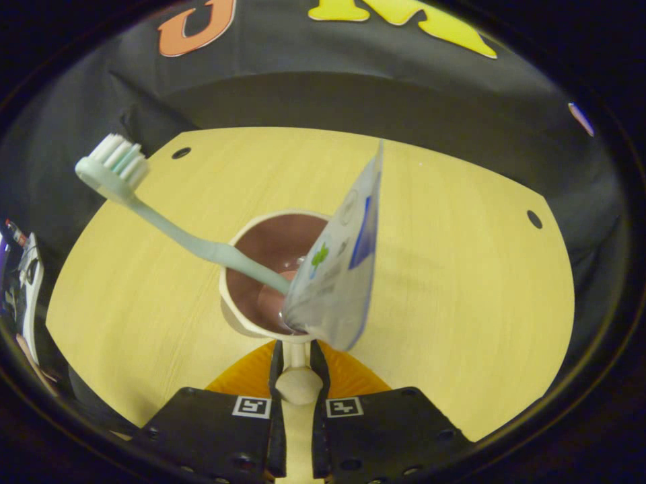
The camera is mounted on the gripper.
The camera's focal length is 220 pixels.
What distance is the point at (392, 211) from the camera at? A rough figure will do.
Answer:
approximately 27 cm
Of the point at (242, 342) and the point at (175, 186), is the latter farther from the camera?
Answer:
yes
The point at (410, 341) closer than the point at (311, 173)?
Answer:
yes
